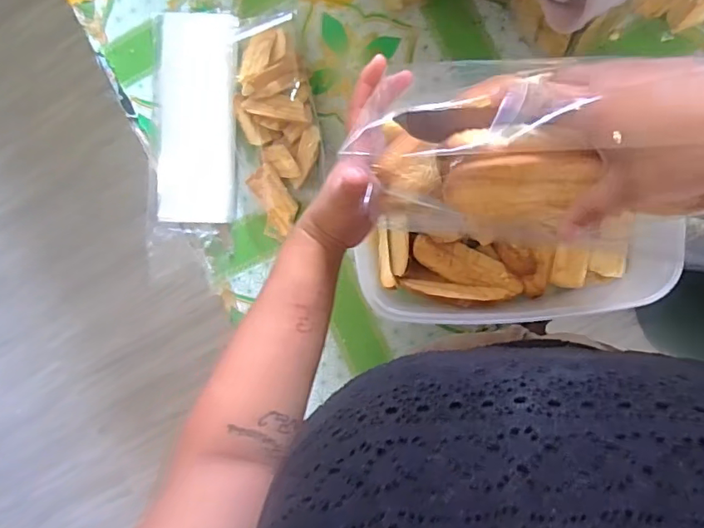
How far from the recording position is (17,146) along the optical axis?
4.942 feet

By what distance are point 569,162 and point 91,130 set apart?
4.429ft

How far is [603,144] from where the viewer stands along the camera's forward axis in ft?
0.838

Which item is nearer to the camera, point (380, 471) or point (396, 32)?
point (380, 471)

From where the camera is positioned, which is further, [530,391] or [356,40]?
[356,40]

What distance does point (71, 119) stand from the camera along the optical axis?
1.387 m

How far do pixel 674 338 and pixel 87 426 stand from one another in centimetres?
158.2

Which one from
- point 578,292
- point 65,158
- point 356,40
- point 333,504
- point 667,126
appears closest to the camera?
point 333,504

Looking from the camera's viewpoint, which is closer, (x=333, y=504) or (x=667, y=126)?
(x=333, y=504)

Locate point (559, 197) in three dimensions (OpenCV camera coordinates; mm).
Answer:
(120, -38, 293)

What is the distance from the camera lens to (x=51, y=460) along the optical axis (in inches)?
61.36

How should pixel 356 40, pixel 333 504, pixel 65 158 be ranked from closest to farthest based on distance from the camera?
pixel 333 504, pixel 356 40, pixel 65 158

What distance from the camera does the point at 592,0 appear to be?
439 mm

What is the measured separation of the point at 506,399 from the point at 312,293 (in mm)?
203

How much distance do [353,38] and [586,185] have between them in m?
0.494

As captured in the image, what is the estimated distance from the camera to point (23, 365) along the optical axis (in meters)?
1.530

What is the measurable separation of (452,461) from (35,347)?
159.6 cm

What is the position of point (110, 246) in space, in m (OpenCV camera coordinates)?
(-0.627, -0.046, 1.416)

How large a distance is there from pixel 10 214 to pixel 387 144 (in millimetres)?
1482

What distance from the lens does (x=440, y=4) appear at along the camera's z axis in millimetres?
660

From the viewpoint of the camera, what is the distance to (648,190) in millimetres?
249

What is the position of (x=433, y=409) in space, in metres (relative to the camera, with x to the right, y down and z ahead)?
(0.037, 0.065, 0.232)

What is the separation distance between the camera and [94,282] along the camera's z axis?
144.1cm
